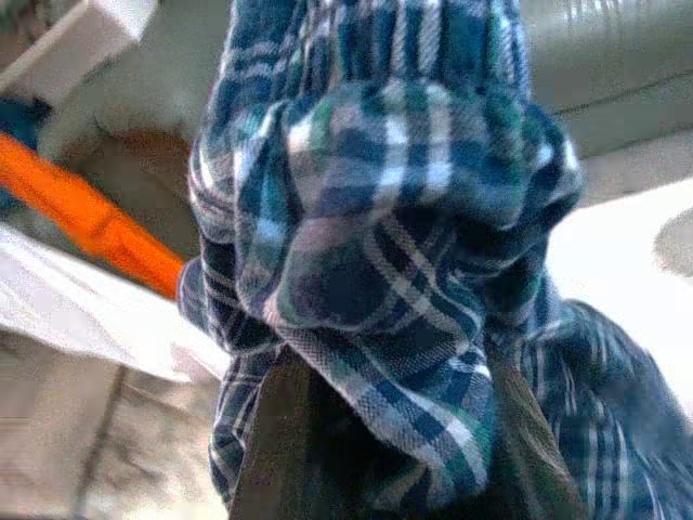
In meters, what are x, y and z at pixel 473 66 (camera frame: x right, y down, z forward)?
(0.017, -0.026, 0.060)

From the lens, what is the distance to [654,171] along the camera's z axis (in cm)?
95.1

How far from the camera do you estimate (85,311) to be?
69.0 cm

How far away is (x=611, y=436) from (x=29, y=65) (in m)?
1.22

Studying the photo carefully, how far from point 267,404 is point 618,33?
0.87 meters

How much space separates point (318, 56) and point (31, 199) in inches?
28.60

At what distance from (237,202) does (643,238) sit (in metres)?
1.02

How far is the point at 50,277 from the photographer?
2.102ft

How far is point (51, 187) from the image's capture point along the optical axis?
0.62m

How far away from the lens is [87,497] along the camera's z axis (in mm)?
1056

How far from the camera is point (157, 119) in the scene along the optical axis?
856 millimetres

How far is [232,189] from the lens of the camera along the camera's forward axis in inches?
2.58

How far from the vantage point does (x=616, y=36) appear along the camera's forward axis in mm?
710

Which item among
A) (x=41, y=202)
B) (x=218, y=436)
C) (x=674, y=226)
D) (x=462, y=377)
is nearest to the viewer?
(x=462, y=377)

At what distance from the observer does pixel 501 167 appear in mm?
58

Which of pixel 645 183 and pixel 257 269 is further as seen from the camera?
pixel 645 183

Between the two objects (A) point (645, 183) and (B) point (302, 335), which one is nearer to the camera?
(B) point (302, 335)

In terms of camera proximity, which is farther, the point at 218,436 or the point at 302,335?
the point at 218,436

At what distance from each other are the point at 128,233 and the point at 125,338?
7.23 inches

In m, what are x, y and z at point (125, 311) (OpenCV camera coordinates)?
(-0.365, 0.085, 0.711)

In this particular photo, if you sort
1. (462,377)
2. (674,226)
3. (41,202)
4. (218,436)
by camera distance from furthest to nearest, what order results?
(674,226)
(41,202)
(218,436)
(462,377)

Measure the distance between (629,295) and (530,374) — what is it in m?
0.87

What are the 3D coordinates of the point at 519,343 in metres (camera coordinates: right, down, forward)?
(0.036, 0.018, 0.094)
